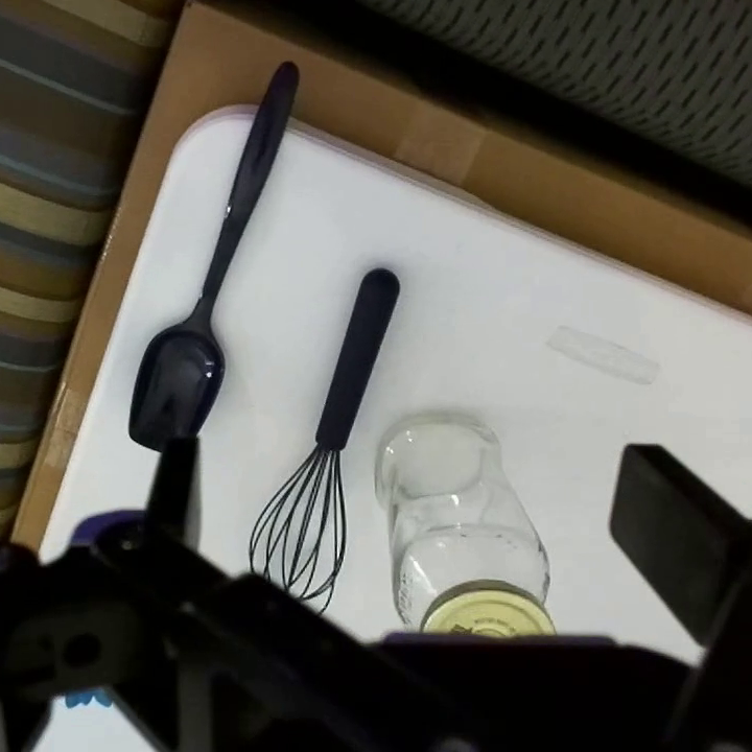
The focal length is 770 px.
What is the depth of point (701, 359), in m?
0.508
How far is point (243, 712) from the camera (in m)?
0.101
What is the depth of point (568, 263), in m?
0.479
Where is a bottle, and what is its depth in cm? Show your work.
Position in the image: (465, 522)
Edges: (389, 537), (528, 517)
Apparent span = sqrt((528 - 389)^2 + (537 - 517)^2) = 140 px
Actual span ≈ 8.4 cm
Distance = focal length * actual span / apparent span = 770 * 8.4 / 140 = 46.2 cm
